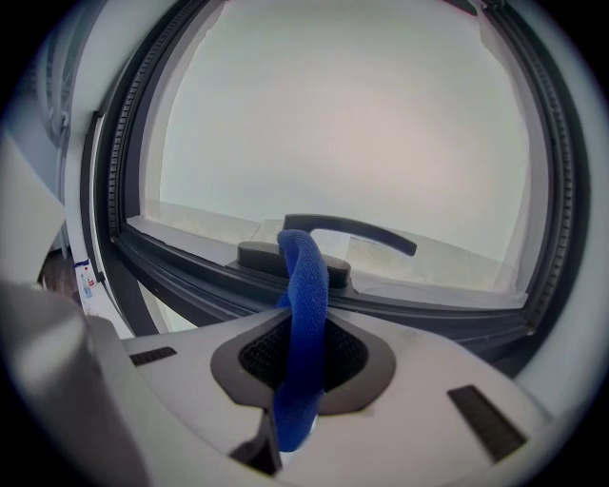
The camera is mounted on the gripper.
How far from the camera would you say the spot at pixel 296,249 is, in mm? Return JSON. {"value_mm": 103}
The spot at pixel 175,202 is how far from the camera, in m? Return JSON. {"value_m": 0.197}
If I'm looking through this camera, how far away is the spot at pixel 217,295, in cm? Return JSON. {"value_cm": 11.9}
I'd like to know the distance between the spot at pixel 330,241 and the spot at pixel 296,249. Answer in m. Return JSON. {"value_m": 0.067}
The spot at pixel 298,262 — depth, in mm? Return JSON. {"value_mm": 96}
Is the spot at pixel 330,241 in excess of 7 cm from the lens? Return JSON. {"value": true}
